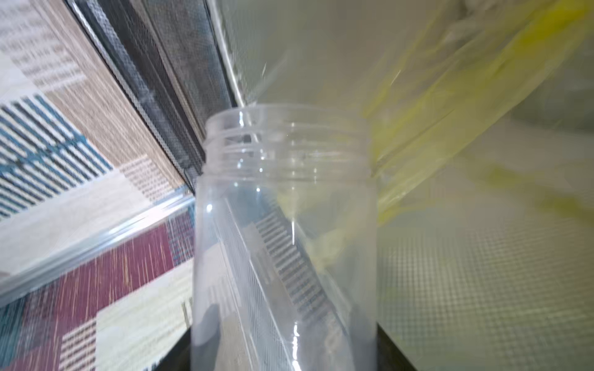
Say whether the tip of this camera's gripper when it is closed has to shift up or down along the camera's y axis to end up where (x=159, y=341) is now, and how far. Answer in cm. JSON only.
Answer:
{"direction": "down", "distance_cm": 22.3}

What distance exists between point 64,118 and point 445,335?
1.745 ft

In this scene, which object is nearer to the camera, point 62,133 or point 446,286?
point 446,286

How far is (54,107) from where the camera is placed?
32.6 centimetres

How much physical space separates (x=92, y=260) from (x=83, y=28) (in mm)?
452

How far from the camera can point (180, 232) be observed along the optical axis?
0.493 metres

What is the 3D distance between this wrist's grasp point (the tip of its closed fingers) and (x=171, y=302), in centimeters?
42.8

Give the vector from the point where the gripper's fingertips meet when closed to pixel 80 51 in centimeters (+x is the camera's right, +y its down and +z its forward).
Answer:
(-30.4, -22.8, 20.9)

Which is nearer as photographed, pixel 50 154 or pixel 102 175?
pixel 50 154

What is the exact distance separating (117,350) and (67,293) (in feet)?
0.609

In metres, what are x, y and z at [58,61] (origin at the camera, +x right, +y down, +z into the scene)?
(-0.331, -0.160, 0.300)

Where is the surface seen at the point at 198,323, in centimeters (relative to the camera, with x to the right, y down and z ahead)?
(-2.6, 4.0, 6.1)

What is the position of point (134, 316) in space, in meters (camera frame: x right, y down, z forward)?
(-0.297, 0.249, 0.402)

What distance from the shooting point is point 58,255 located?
46.4cm

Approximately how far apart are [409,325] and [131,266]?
0.549 meters

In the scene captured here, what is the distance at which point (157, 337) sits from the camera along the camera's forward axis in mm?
379

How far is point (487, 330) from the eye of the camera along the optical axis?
0.098m

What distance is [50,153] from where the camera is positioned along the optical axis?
0.357 m

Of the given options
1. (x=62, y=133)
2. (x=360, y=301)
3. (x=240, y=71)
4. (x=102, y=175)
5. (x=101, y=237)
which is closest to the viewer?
(x=360, y=301)

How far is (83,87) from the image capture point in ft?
1.086

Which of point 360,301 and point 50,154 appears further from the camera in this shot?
point 50,154

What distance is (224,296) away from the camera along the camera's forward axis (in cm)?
6.0

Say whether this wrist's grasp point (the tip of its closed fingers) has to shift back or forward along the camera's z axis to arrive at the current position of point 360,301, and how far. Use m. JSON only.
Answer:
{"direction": "back", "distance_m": 0.029}

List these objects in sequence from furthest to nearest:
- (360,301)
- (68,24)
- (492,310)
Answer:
1. (68,24)
2. (492,310)
3. (360,301)

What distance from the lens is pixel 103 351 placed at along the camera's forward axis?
0.375 metres

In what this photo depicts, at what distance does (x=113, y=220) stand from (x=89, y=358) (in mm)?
251

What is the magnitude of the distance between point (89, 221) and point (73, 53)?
33.6 cm
